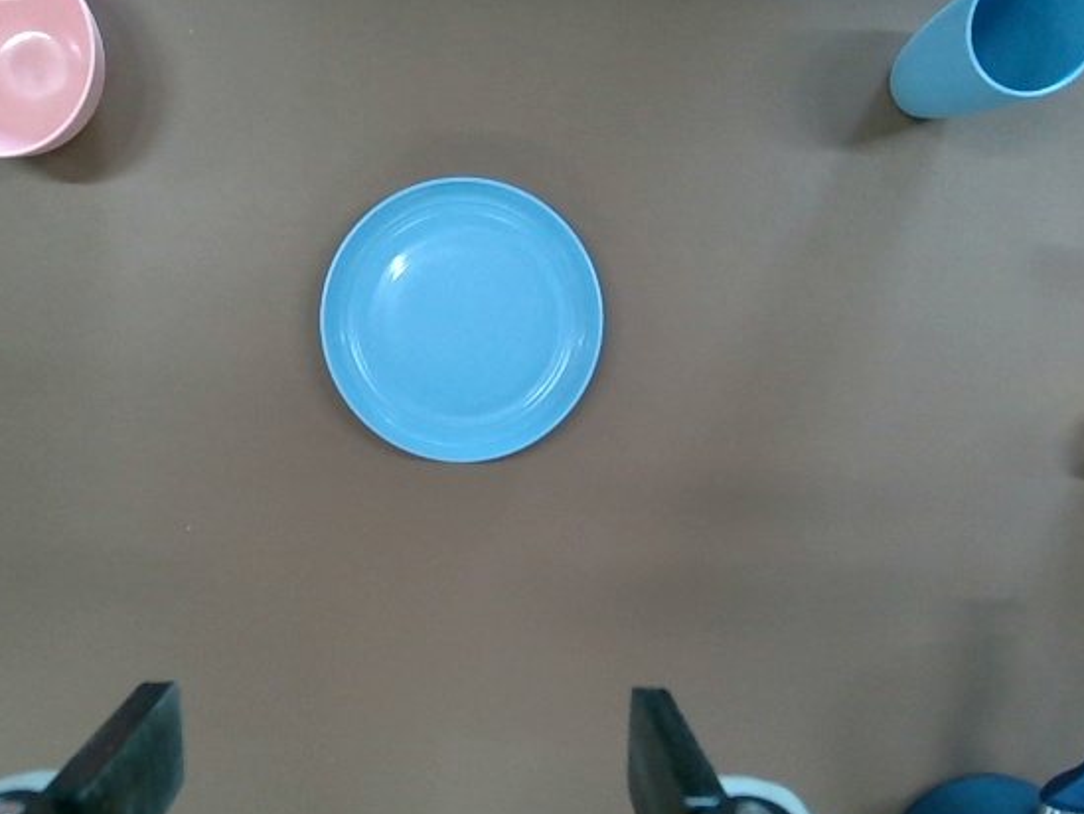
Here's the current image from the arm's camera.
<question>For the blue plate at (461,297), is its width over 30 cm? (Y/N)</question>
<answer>N.</answer>
